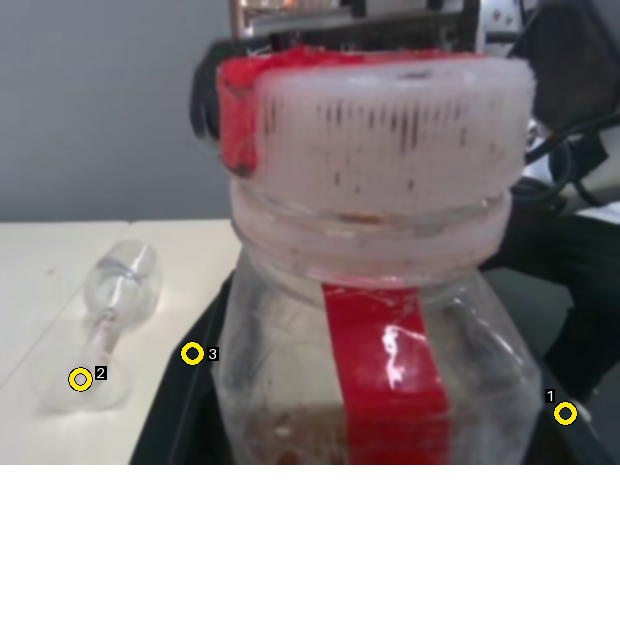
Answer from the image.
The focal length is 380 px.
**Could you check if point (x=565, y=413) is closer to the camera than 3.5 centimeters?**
No

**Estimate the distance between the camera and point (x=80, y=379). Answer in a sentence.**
The depth is 32.1 centimeters.

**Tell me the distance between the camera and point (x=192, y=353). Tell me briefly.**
6.8 centimeters from the camera.

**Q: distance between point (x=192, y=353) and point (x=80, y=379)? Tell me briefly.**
About 32.6 centimeters, straight-line.

